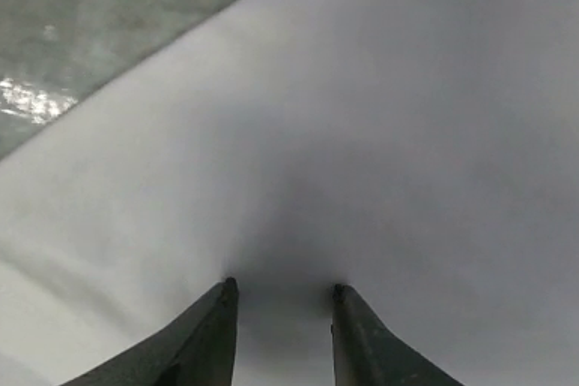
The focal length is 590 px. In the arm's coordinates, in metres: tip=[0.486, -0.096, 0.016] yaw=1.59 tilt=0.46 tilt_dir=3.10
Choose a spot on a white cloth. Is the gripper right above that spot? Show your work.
White cloth: pixel (500, 113)
Going straight down, the gripper lands at: (282, 292)
Error right in the picture: about 0.048 m
Error up in the picture: about 0.047 m
Picture right, in the arm's axes = (cos(yaw), sin(yaw)) = (cos(1.59), sin(1.59)) = (-0.019, 1.000)
Picture up, in the arm's axes = (-sin(yaw), cos(yaw)) = (-1.000, -0.019)
Move = error right * picture right + error up * picture up = 0.048 * (-0.019, 1.000) + 0.047 * (-1.000, -0.019) = (-0.048, 0.047) m
Goal = tip + move = (0.486, -0.096) + (-0.048, 0.047) = (0.438, -0.049) m
Distance to move = sqrt((-0.048)^2 + 0.047^2) = 0.067 m
Lined up (within 0.02 m)? 0.067 >= 0.02, so no
